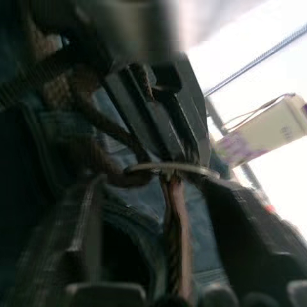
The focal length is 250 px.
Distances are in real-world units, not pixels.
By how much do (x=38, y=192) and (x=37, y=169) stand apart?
1.2cm

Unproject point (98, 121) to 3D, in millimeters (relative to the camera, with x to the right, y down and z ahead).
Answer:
(-25, -15, 115)

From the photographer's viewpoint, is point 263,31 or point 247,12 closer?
point 247,12

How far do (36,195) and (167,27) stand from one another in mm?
92

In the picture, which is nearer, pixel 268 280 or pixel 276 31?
pixel 268 280

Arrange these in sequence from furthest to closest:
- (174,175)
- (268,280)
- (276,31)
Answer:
(276,31)
(174,175)
(268,280)

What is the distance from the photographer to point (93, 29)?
0.273 feet

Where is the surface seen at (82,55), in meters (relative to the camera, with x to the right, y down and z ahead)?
(-0.028, -0.038, 0.095)

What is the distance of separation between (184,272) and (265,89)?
2.422 feet

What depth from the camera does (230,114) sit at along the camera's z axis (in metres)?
0.76

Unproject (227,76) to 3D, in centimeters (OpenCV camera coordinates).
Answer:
(22.1, -22.9, 75.5)

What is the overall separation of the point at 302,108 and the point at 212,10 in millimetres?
437

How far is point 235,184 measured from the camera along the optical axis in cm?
8.8

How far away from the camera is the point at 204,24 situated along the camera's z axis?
0.226ft

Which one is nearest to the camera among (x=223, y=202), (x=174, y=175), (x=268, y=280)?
(x=268, y=280)

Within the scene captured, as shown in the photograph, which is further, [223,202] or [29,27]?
[29,27]

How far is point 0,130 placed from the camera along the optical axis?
115 mm

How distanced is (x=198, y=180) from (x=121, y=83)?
5.5 centimetres

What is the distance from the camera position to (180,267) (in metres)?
0.10

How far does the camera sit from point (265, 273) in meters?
0.06

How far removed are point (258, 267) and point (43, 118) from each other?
0.364ft

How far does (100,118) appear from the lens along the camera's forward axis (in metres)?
0.12

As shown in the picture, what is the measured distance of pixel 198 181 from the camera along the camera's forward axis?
11.7 centimetres
